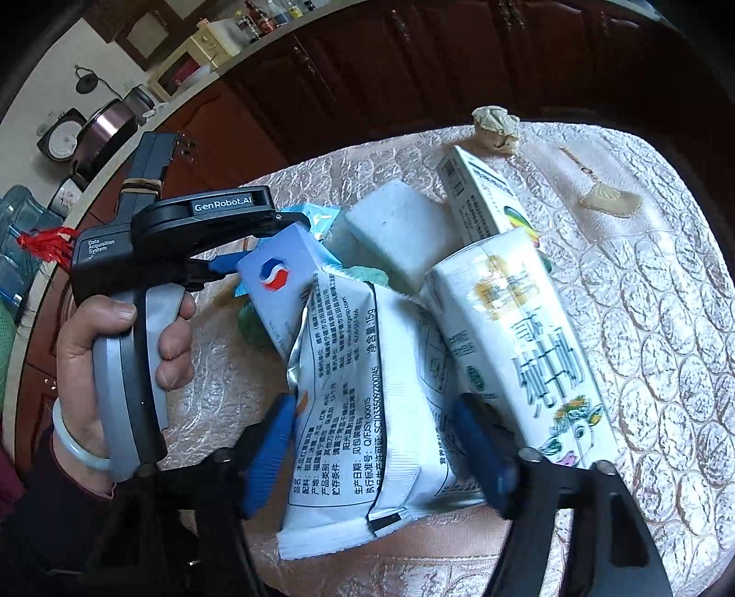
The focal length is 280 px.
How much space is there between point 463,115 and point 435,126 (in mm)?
137

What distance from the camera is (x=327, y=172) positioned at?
308 millimetres

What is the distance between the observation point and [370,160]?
0.942 ft

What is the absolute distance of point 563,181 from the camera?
178mm

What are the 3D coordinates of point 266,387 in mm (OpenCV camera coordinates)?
(-82, 48, 211)

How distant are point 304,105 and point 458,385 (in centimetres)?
133.1

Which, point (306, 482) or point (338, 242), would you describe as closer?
point (306, 482)

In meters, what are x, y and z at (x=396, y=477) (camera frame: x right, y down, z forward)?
(0.008, 0.046, 0.079)

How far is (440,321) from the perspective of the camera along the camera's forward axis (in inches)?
4.28

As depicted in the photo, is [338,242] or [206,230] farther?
[338,242]

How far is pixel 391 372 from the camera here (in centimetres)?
9.4

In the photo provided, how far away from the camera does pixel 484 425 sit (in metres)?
0.086

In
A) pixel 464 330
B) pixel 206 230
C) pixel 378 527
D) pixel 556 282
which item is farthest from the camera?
pixel 556 282

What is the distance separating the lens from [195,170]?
2.479ft

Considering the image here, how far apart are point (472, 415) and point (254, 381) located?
182 mm

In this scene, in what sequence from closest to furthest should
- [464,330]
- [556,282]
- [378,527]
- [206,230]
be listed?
[378,527], [464,330], [206,230], [556,282]

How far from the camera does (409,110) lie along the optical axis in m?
0.948

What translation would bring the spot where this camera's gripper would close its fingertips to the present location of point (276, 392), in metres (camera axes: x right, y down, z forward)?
(-0.072, 0.014, 0.075)

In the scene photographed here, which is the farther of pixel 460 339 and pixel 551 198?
pixel 551 198

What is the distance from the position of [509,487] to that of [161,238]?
17.2cm

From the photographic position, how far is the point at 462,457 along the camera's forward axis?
94 millimetres

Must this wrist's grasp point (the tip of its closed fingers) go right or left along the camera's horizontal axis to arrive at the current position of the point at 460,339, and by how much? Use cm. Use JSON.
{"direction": "right", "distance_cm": 3.3}

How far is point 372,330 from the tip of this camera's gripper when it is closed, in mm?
43

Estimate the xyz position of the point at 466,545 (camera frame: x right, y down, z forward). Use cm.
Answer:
(4.8, 10.9, 10.4)

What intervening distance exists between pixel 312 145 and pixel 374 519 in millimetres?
1451

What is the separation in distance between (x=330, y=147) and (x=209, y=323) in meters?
1.234

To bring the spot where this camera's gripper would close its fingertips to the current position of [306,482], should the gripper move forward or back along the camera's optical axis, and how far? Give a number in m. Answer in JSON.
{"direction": "back", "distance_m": 0.043}
